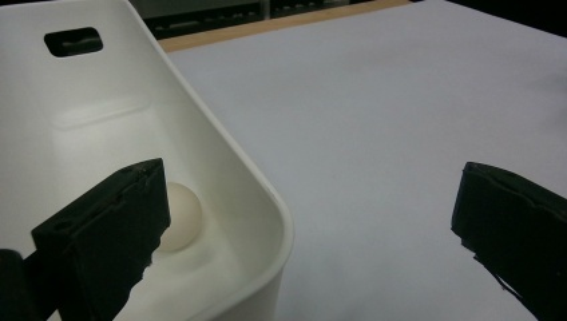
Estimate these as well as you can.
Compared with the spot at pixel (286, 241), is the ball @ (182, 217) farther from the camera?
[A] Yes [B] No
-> A
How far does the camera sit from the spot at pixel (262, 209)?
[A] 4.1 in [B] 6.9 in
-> A
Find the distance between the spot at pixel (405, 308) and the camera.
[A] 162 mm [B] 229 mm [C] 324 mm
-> A
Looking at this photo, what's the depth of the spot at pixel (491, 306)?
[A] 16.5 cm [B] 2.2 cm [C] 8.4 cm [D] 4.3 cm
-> A
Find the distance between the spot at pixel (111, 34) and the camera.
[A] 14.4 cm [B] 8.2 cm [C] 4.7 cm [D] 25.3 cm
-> D
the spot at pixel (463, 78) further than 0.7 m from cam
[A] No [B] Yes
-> A
